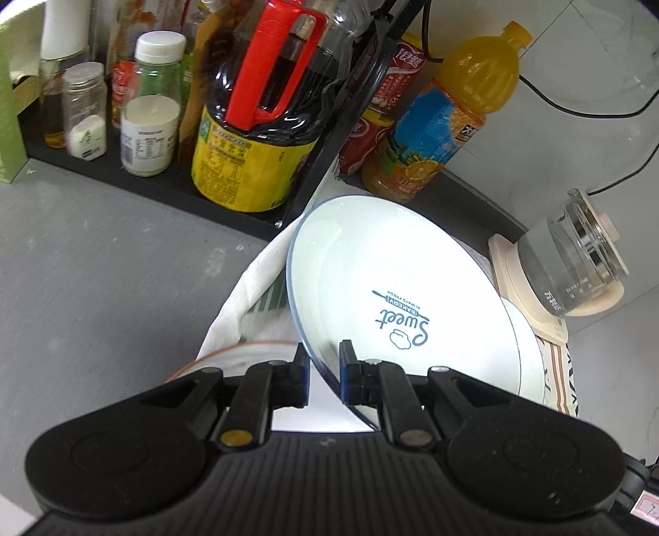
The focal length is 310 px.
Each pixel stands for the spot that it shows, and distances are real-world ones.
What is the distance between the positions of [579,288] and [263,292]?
0.400 metres

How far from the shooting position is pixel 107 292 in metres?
0.191

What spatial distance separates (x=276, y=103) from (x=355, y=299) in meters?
0.145

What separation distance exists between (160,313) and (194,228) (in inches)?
3.29

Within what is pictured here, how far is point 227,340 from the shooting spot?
200 millimetres

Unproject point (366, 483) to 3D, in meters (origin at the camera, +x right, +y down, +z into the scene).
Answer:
(0.007, 0.038, 0.046)

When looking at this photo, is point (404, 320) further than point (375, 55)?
Yes

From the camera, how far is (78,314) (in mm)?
172

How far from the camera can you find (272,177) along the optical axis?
0.221 m

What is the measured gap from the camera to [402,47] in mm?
235

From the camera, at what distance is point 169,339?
7.86 inches

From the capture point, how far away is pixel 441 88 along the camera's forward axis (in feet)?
0.843

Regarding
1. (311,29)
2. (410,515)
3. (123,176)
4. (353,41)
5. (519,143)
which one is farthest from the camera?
(519,143)

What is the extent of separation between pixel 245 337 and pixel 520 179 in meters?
0.467

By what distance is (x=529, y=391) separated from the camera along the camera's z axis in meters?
0.316

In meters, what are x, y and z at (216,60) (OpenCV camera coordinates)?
(-0.087, -0.170, 0.189)

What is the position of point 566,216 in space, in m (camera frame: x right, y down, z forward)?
(0.332, -0.080, 0.322)

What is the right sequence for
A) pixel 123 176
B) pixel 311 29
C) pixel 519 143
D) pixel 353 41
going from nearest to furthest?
pixel 311 29 < pixel 353 41 < pixel 123 176 < pixel 519 143

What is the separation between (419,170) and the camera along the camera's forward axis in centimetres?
32.9

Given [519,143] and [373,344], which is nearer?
[373,344]

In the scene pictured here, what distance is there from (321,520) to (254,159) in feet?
0.688

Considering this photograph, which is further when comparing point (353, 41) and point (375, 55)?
point (353, 41)

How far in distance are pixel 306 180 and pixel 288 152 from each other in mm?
25
